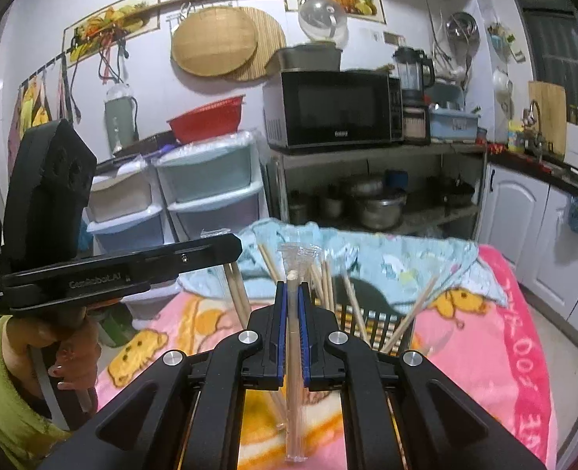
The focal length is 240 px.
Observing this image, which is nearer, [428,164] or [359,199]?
[359,199]

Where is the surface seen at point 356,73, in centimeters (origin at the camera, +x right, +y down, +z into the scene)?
(22.4, -53.3, 64.6)

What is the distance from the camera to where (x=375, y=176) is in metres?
1.037

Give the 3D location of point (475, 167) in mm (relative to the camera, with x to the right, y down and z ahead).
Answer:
(1072, -381, 1041)

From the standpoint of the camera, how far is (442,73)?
0.889 m

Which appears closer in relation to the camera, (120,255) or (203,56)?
(120,255)

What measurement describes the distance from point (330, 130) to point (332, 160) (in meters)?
0.100

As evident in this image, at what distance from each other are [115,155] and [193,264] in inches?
36.04

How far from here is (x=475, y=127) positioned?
35.80 inches

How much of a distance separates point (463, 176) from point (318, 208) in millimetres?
961

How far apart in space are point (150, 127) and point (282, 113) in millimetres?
627

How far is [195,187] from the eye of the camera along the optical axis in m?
0.731

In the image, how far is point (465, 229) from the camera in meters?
1.204

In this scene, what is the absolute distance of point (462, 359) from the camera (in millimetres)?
275

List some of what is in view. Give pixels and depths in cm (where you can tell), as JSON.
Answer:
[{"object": "pink cartoon-printed fleece blanket", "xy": [491, 325]}, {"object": "black slotted plastic utensil basket", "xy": [377, 320], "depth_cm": 28.0}, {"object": "clear sleeve", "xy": [294, 384]}]

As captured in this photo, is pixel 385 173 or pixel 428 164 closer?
pixel 385 173

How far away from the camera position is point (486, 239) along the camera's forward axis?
1092 mm

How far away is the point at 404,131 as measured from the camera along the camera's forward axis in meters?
0.822
